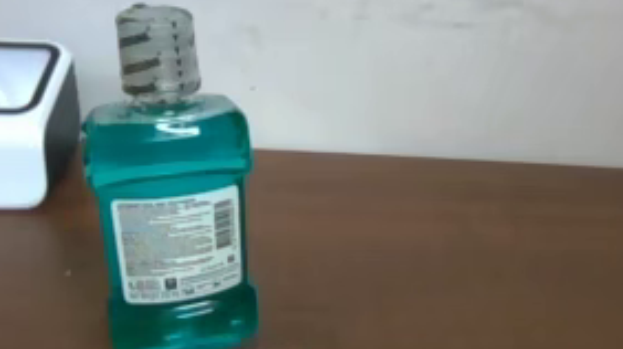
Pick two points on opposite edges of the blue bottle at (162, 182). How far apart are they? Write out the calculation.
Real size ≈ 6.8 cm
Opposite edges: (92, 186), (244, 179)
Apparent size = √((244 - 92)² + (186 - 179)²) = 152 px
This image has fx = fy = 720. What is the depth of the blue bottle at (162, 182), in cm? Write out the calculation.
Distance = focal length · real size / apparent size = 720 · 6.8 / 152 = 32.2 cm
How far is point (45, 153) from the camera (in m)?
0.495
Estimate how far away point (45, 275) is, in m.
0.439
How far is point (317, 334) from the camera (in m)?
0.403
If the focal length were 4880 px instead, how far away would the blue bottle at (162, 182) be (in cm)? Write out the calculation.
Distance = focal length · real size / apparent size = 4880 · 6.8 / 152 = 218.3 cm
